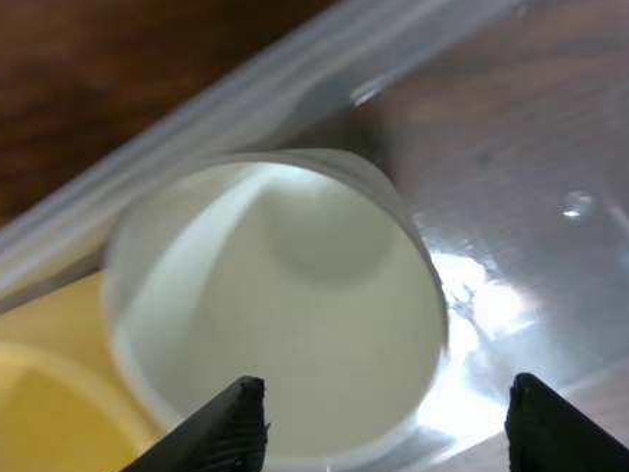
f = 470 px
### Roughly how far is the surface at (582,102) from the surface at (517,0) in the actual scene?
4.6 centimeters

### Guess how far the surface at (589,399) is from the lens.
20.4 centimeters

### The surface at (495,382) to the surface at (488,265), how far?
5.8 centimeters

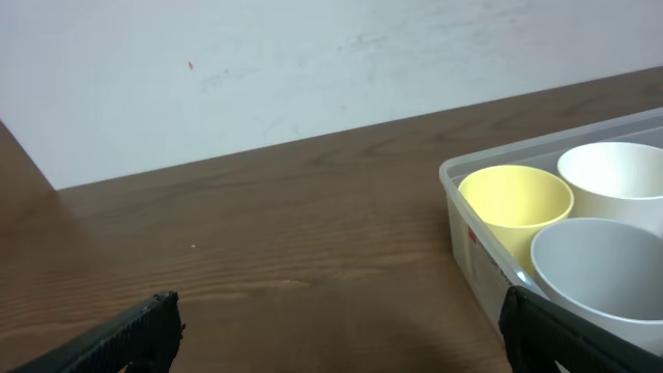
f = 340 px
### Roughly how far is the surface at (248,192) from the surface at (555,126) in the actual scene?
45.5 centimeters

### Guess how far the surface at (87,282) is from the lens.
39.4 centimeters

### The surface at (87,282) to the surface at (516,91), how far?
69.0 centimeters

